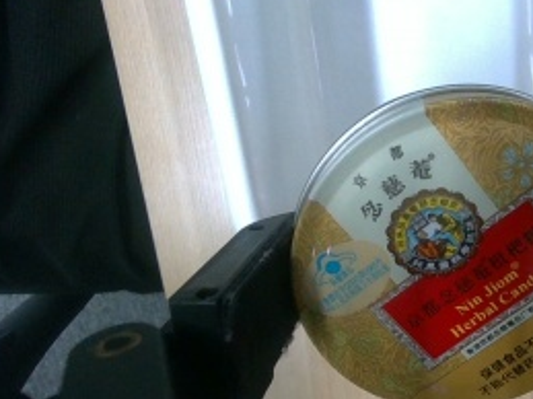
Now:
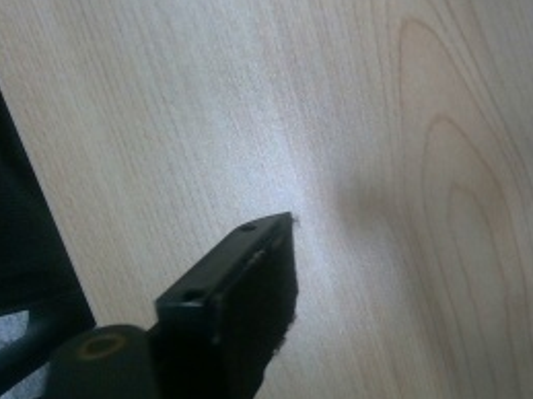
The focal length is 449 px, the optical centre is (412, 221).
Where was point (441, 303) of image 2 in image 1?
[360, 393]
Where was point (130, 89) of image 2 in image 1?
hidden
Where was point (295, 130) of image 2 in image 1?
hidden
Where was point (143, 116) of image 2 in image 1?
hidden
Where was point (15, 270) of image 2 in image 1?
[88, 294]
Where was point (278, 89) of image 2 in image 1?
hidden
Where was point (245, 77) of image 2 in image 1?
hidden
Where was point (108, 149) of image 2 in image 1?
hidden
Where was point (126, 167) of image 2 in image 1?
hidden
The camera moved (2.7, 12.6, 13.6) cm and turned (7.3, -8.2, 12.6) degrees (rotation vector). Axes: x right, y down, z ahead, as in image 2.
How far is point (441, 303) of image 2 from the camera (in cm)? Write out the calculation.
Same point in image 1: (360, 393)
Lens distortion: small
With the camera's turn undone = (360, 393) rotated by (-7.3, 8.2, -12.6) degrees = (470, 463)
Parallax in y = 463 - 303 = 160 px
Pixels from centre = 463 - 221 = 242 px
Depth = (focal length * move down - pixels from centre * move ahead) / parallax = (449 * 12.6 - 242 * 13.6) / 160 = (5657.4 - 3291.2) / 160 = 2366.2 / 160 = 14.8 cm
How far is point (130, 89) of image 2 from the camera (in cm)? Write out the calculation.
Same point in image 1: hidden, so can't triangulate
Depth ≈ 13.5 cm
